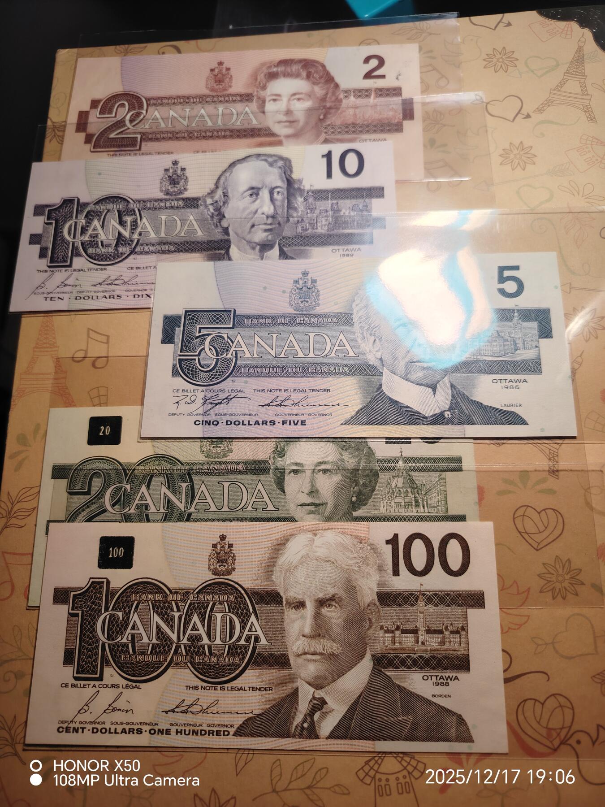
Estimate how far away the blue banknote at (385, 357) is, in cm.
20.5
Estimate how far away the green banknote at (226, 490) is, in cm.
19.3
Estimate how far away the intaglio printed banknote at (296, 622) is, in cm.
18.4
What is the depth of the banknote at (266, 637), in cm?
18.4
